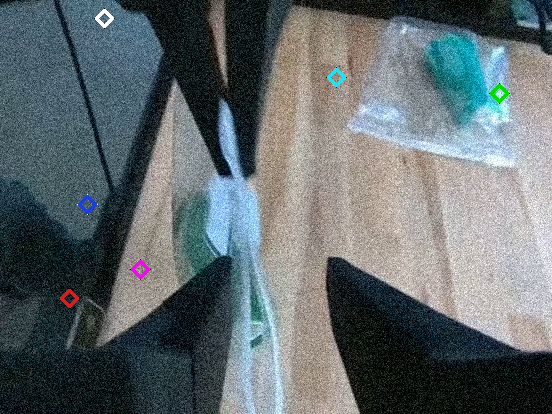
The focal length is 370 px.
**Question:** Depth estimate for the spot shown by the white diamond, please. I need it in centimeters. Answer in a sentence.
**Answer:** The range from the camera to the spot shown by the white diamond is 147.7 cm.

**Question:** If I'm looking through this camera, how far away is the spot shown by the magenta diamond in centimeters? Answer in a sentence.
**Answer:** From the viewpoint of this photo, the spot shown by the magenta diamond is 28.7 cm away.

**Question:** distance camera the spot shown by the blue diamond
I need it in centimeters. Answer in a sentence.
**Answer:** From where the picture was taken, the spot shown by the blue diamond is about 108.6 cm away.

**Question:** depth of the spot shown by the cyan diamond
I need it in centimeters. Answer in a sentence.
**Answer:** The depth at the spot shown by the cyan diamond is 42.3 cm.

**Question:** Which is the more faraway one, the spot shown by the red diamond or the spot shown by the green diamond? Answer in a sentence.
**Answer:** As for the spot shown by the red diamond and the spot shown by the green diamond, the farther away is the spot shown by the green diamond.

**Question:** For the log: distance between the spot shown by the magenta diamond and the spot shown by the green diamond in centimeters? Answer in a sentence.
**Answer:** The distance from the spot shown by the magenta diamond to the spot shown by the green diamond is 39.4 cm.

